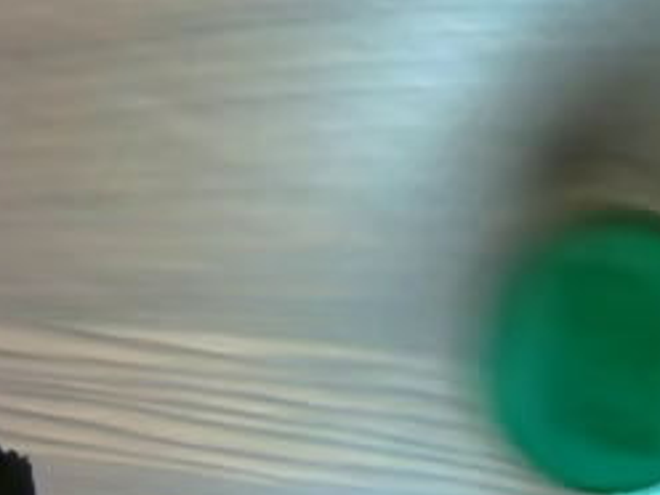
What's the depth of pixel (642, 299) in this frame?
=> 18.2 centimeters.
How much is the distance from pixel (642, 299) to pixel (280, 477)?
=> 17.0 centimeters.
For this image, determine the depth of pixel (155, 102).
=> 28.9 centimeters.
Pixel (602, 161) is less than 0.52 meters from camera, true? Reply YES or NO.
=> YES.
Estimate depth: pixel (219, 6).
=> 27.4 centimeters.
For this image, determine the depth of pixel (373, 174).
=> 27.6 centimeters.
